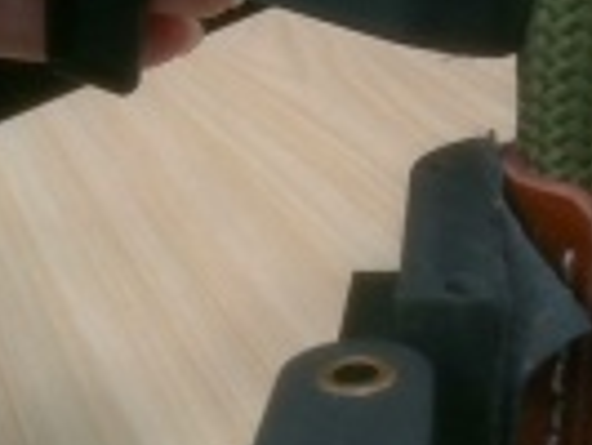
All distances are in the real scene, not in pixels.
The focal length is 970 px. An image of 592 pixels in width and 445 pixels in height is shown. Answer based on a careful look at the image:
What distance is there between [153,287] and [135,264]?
18 millimetres

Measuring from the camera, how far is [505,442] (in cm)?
8.3

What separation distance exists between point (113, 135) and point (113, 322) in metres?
0.125

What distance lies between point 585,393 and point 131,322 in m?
0.266

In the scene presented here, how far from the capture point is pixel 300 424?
0.065 m

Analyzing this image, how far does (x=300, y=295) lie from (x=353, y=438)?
0.263 m

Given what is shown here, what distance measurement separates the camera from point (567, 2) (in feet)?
0.253

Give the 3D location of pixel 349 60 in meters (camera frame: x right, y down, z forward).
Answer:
(0.026, -0.075, 0.444)

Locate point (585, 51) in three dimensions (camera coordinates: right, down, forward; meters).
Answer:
(0.024, -0.014, 0.078)

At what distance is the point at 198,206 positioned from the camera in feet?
1.253

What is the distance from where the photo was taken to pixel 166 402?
0.305 meters

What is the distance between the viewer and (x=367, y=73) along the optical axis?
1.420ft

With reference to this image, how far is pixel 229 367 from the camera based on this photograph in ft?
1.016

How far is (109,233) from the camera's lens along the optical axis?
38.3 centimetres

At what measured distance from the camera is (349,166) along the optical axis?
0.378m

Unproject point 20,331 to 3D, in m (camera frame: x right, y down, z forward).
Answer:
(-0.091, 0.036, 0.350)
